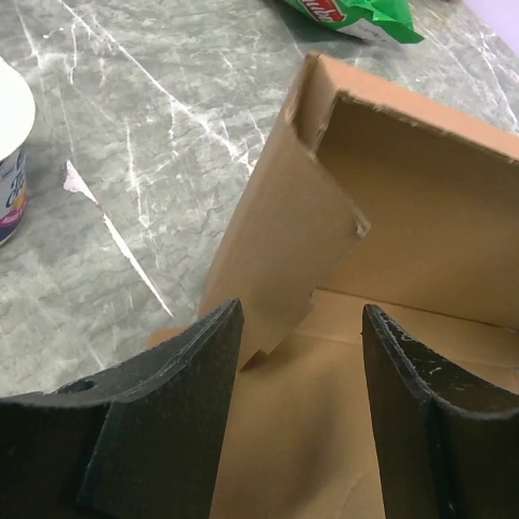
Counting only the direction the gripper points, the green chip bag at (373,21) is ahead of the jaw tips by 12.5 in.
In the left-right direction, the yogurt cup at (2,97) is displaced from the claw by 4.1 in left.
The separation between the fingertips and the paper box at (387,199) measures 2.3 in.
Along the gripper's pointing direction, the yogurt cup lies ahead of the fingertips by 2.1 in.
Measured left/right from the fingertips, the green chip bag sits 2.0 in right.
